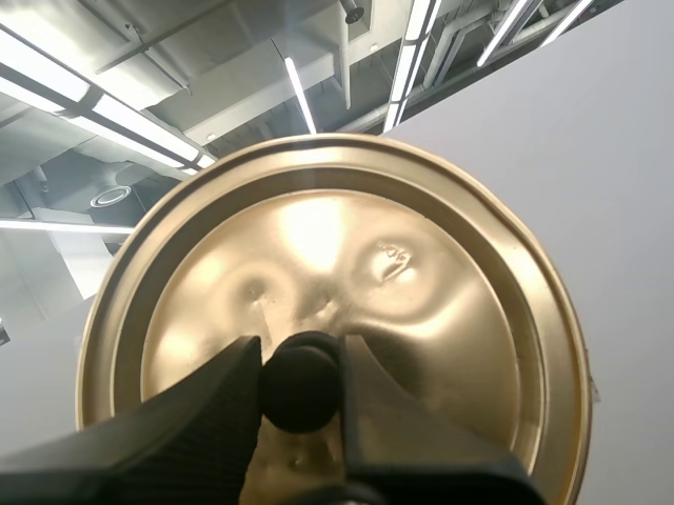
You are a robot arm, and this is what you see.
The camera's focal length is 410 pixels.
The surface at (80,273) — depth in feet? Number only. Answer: 9.9
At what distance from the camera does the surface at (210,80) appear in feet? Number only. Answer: 9.1
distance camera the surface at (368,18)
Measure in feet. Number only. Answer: 9.5
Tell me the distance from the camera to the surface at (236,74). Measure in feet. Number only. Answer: 9.2
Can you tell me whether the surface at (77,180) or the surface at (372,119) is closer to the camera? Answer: surface at (77,180)
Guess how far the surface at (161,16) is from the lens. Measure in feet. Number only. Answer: 7.2
